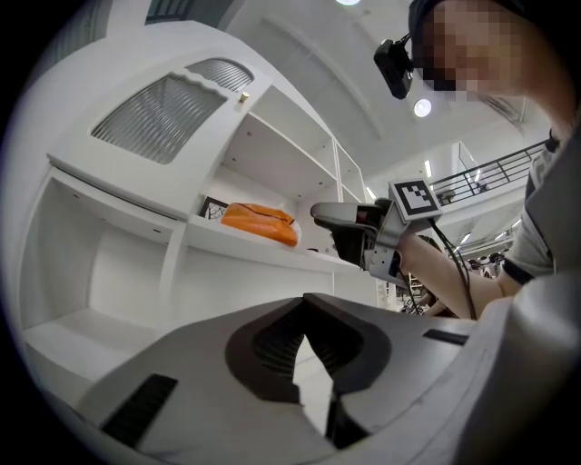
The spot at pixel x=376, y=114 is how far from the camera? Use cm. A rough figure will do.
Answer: Roughly 266 cm.
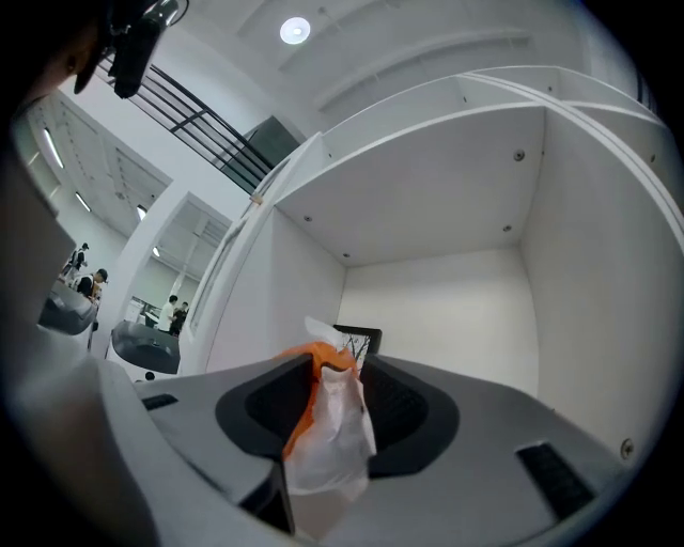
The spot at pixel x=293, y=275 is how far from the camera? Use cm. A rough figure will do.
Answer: Roughly 27 cm.
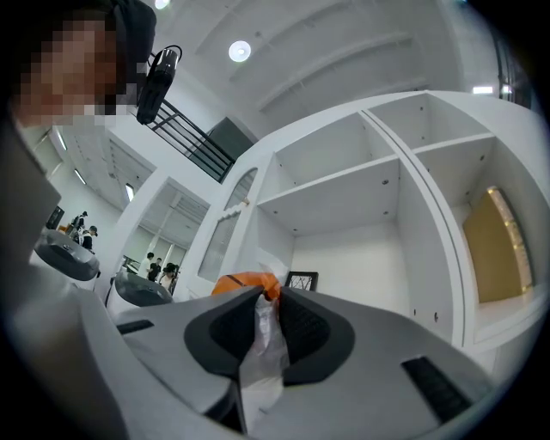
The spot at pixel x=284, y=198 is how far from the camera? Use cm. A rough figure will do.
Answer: Roughly 36 cm.
